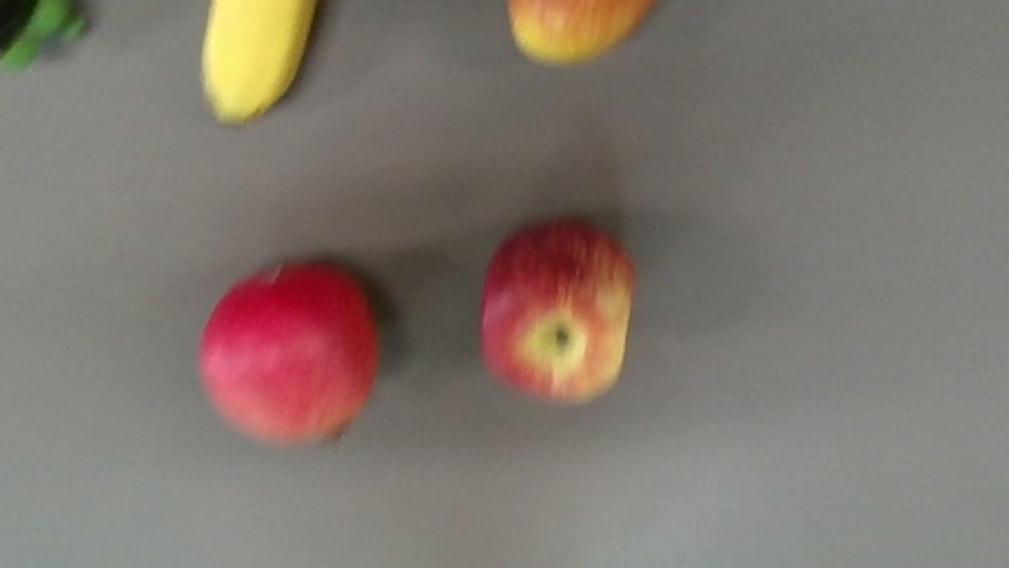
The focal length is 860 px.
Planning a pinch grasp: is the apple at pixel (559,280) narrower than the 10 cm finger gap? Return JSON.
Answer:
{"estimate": true}
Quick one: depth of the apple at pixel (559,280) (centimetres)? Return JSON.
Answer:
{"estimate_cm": 34.5}
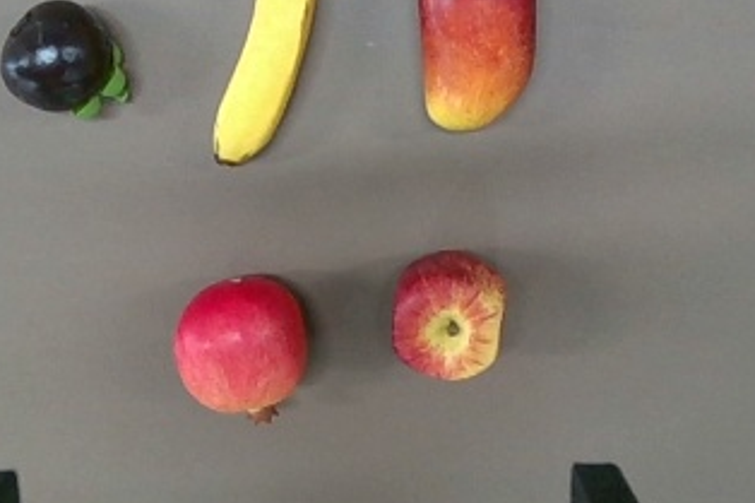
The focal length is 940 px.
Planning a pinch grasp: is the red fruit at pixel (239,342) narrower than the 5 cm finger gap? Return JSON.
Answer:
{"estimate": false}
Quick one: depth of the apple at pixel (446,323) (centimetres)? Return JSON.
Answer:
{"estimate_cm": 51.5}
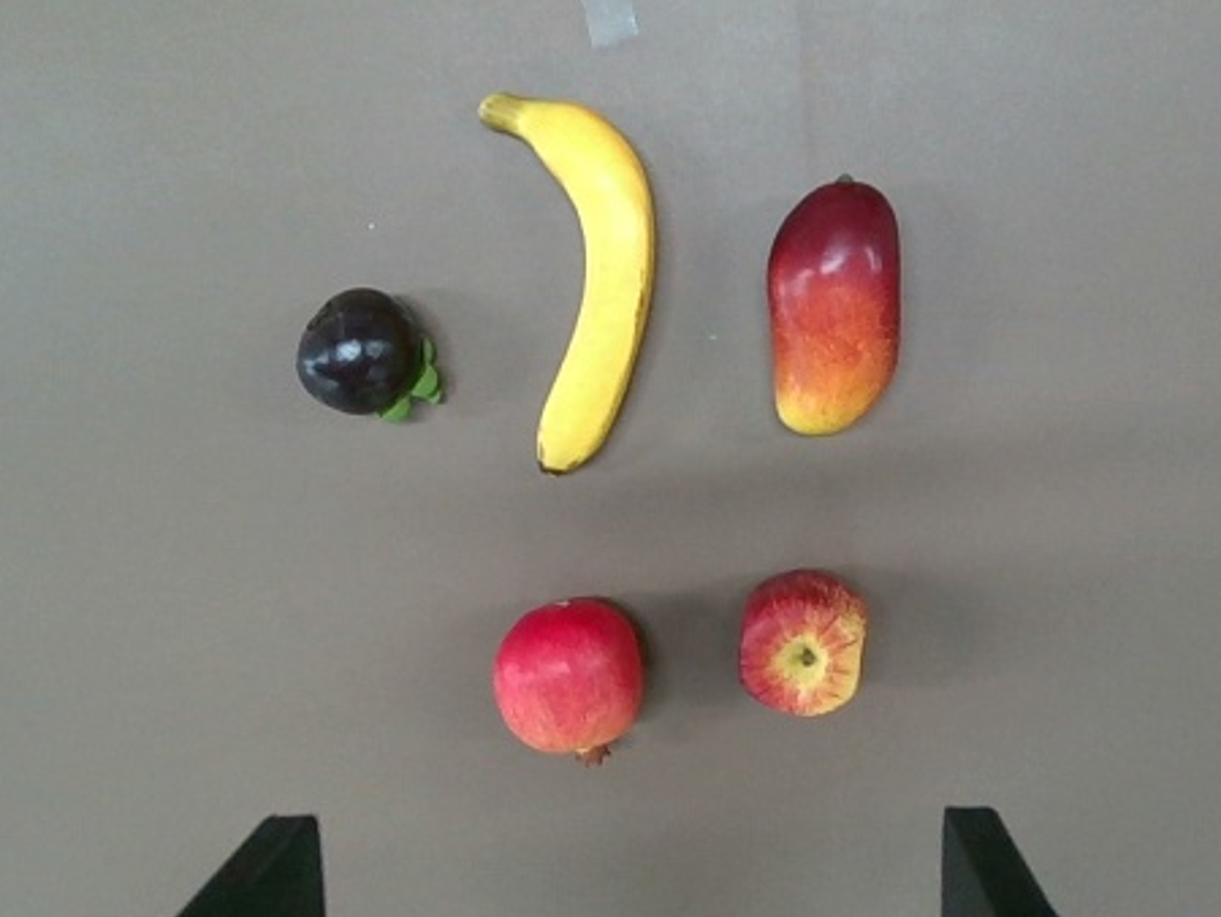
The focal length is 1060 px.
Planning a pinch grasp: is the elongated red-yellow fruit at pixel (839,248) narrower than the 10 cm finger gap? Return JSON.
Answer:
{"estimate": true}
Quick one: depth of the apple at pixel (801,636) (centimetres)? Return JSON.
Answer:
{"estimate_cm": 51.5}
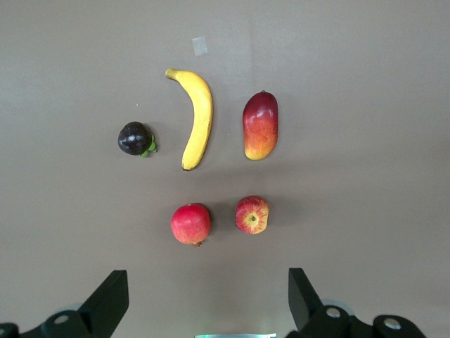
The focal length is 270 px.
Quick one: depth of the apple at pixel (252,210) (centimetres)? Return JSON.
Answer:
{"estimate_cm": 50.7}
